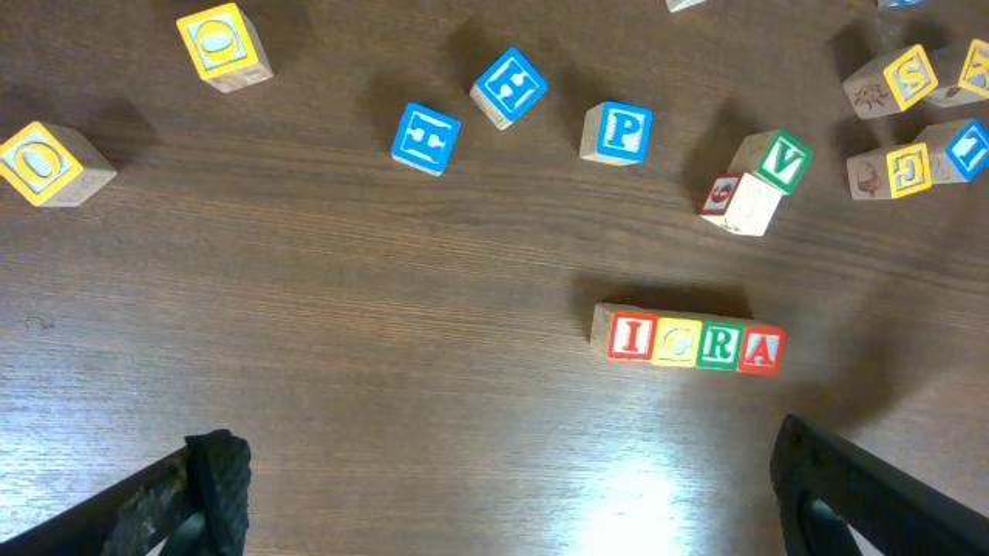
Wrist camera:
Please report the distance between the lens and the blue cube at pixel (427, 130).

Looks like 10.7 in.

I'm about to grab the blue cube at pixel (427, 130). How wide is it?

Maybe 1.2 in.

